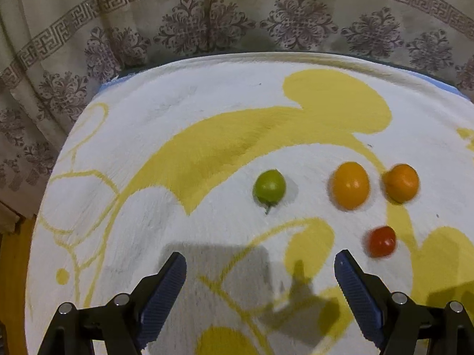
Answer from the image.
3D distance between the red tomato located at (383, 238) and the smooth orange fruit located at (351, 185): 54 mm
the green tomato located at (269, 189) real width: 29 mm
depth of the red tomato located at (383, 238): 163 mm
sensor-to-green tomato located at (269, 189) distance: 184 mm
